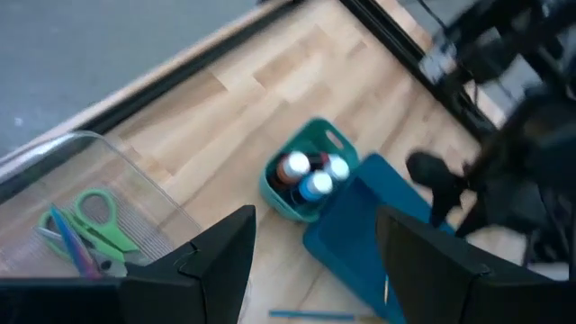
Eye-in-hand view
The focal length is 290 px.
<question>how far should the hand go to the side and up or down to be in front of the scissors at pixel x=103, y=235</question>
<answer>226mm to the left, 134mm down</answer>
<question>Measured only along the gripper's pointing direction, how far away from the fingertips is the scissors at pixel x=103, y=235?</question>
<answer>186mm</answer>
<question>Please say if the thin brush at pixel x=78, y=253 is on the left or right of the tool.</question>
<answer>Left</answer>
<question>Which vertical adjustment, up or down in the camera picture, aims the jaws straight at the thin brush at pixel x=78, y=253?</question>
<answer>Down</answer>
<question>Looking down the gripper's axis, how far ahead of the tips is the thin brush at pixel x=78, y=253?</question>
<answer>162mm</answer>
